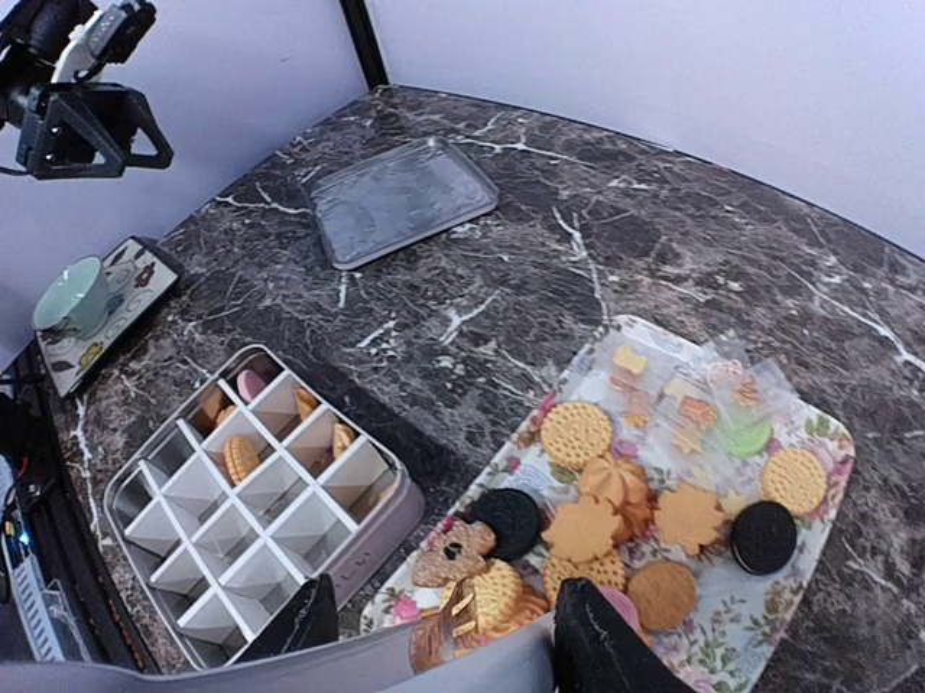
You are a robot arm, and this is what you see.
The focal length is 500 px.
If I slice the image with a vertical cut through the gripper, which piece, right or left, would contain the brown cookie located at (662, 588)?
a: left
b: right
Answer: b
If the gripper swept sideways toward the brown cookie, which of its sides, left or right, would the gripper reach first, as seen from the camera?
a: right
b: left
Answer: b
